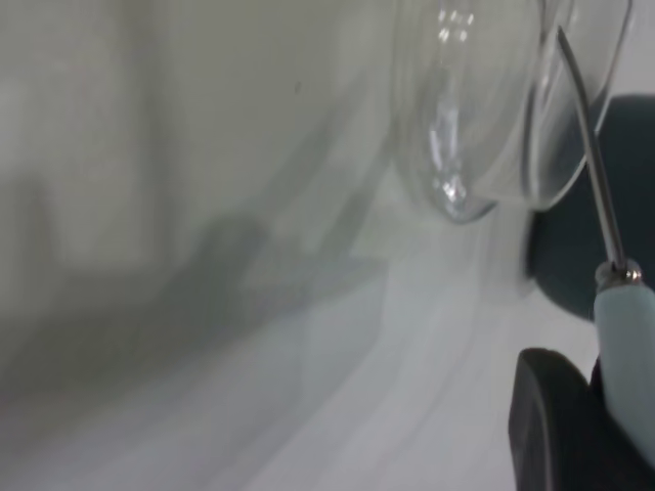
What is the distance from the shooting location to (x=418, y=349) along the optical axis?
0.626 ft

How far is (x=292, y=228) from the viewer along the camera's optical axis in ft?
0.376

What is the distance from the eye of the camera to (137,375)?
93mm

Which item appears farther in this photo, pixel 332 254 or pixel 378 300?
pixel 378 300

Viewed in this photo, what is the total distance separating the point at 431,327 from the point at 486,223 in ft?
0.135

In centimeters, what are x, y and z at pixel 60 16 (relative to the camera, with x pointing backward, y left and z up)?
(-6.7, 2.9, 2.5)

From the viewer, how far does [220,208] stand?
0.318ft

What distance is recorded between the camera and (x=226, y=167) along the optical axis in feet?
0.311

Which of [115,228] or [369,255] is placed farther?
[369,255]

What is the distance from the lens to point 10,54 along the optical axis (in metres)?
0.064

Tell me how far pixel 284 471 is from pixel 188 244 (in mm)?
70

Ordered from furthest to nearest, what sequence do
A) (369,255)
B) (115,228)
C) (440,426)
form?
(440,426) > (369,255) > (115,228)

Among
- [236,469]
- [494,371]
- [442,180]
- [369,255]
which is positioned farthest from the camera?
[494,371]

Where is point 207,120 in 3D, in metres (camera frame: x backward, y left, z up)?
(-0.089, 0.018, 0.019)

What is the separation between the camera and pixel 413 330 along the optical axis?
0.183m

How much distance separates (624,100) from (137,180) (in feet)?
0.739

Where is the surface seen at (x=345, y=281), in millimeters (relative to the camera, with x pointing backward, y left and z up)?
(-138, -2, -6)

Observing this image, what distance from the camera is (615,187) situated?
0.231 metres

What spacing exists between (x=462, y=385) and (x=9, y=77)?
0.210 m

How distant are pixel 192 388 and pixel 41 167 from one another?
4.8cm

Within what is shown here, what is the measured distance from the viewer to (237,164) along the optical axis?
0.318 ft

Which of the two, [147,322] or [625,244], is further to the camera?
[625,244]
